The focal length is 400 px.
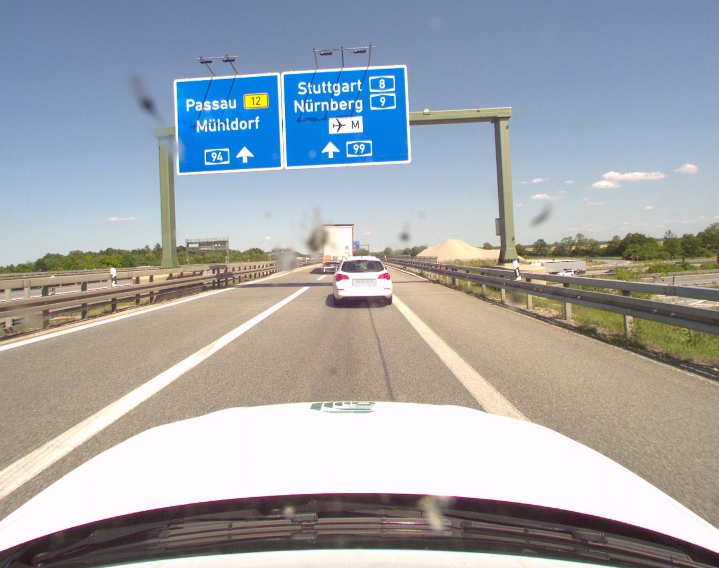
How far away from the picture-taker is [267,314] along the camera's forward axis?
33.9 feet

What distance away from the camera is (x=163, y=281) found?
14111mm

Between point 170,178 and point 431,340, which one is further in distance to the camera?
point 170,178

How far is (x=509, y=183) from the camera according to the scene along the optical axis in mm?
16737

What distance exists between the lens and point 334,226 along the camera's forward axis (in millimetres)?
31792

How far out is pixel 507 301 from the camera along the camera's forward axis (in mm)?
12481

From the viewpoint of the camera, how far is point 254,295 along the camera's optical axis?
51.2 ft

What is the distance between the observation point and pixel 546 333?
7.51 m

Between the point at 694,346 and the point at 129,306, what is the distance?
46.8 feet

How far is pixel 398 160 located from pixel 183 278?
9.98m

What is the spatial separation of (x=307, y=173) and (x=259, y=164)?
2.07 meters

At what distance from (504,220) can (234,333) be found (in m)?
12.9

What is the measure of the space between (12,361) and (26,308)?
295 cm

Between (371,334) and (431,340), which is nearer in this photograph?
(431,340)

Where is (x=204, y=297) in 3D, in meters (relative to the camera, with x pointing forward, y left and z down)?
(14.92, 5.91, 0.50)

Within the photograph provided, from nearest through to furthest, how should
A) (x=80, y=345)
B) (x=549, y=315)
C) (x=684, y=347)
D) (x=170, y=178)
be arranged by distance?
(x=684, y=347) < (x=80, y=345) < (x=549, y=315) < (x=170, y=178)

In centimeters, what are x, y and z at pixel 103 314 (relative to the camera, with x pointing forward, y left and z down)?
(1125, 743, 86)

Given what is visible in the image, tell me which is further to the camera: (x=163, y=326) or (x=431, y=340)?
(x=163, y=326)

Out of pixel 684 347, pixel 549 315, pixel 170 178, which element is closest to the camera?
pixel 684 347

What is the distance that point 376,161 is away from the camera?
16.4m

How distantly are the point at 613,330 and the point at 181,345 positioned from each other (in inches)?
305

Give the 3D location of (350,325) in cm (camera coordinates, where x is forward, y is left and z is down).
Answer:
(856, 21, 86)

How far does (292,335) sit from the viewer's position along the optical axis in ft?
24.8
